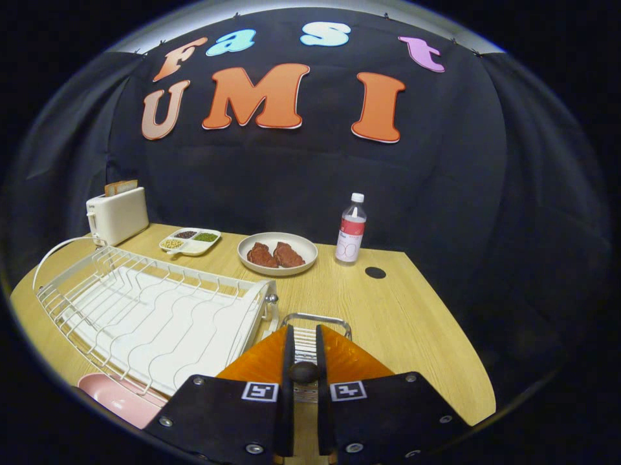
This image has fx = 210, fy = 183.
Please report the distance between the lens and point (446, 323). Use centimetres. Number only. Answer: 29.0
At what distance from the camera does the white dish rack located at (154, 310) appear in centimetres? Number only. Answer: 23.2
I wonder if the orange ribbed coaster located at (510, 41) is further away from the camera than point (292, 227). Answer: not found
